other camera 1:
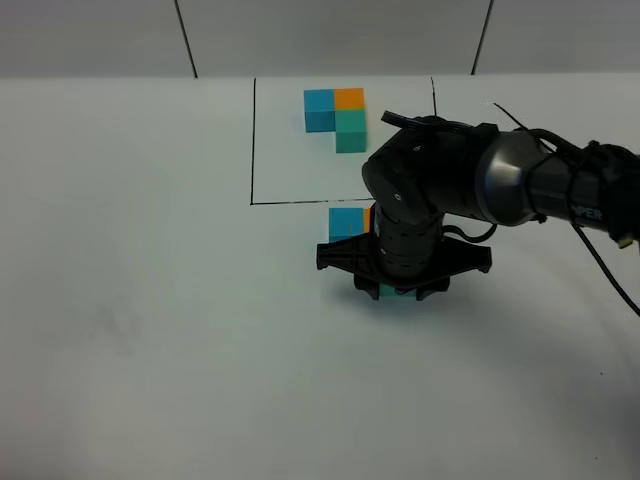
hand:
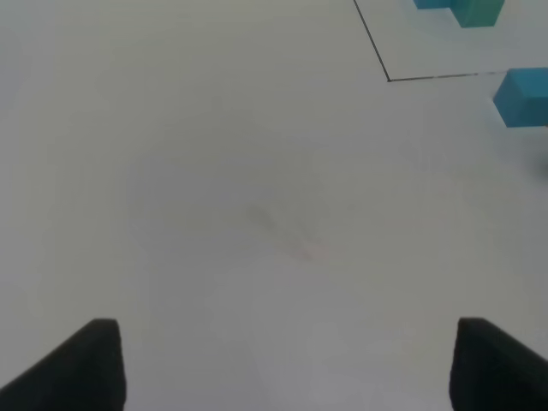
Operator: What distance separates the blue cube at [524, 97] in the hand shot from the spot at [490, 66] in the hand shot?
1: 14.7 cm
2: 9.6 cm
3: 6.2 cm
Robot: 2
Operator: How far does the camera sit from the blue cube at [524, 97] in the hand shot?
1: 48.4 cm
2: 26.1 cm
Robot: 1
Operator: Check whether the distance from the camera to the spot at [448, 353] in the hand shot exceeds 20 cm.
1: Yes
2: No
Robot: 1
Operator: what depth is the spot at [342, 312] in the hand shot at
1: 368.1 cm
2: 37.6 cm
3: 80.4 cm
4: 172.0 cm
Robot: 2
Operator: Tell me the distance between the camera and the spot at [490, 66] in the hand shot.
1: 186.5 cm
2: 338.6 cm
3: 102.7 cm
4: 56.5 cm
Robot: 4
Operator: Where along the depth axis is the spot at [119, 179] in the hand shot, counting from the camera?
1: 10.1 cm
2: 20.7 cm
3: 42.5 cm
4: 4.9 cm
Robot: 3
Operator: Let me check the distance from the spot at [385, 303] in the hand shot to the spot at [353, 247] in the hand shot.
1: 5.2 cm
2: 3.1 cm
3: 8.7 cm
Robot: 1
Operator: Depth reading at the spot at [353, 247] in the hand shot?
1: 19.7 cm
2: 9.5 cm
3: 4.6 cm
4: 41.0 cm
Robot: 4
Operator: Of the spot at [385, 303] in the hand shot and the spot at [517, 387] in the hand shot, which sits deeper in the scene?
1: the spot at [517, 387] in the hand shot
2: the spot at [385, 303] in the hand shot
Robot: 2
